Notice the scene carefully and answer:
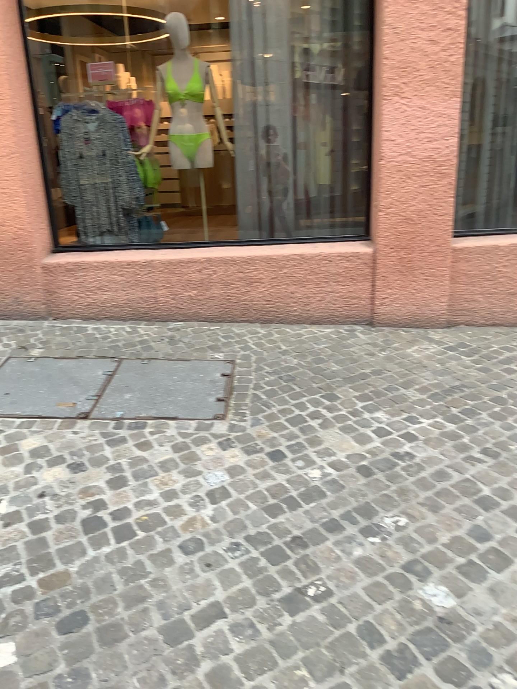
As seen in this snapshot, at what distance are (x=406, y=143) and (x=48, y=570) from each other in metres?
3.16

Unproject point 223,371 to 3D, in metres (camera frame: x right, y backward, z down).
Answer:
(-0.20, -3.37, 0.20)

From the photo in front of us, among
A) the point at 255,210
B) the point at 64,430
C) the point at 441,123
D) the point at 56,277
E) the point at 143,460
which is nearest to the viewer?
the point at 143,460

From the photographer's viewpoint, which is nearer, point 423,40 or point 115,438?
point 115,438

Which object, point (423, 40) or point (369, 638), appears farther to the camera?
point (423, 40)

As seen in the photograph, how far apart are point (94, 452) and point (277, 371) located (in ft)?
3.92

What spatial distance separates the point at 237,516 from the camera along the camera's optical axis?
7.19 ft

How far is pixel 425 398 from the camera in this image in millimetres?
3057

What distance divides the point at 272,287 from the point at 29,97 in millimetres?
2138

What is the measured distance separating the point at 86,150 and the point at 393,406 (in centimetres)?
301

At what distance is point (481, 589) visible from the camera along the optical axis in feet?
6.05

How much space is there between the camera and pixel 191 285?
13.4 feet

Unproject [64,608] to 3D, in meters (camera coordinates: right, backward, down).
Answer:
(-0.61, -1.80, 0.85)

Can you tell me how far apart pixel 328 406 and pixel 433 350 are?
1.04m

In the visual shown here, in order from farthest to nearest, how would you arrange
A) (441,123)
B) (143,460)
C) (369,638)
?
(441,123), (143,460), (369,638)

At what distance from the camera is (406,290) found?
13.2 ft

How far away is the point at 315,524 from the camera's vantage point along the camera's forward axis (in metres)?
2.14

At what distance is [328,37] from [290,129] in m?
0.65

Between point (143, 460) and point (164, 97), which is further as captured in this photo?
point (164, 97)

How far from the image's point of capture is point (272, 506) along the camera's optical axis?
88.6 inches

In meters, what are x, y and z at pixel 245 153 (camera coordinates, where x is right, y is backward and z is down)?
(-0.09, -4.23, -1.35)

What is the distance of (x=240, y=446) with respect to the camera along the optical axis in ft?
8.66

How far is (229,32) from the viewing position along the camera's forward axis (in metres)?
4.03
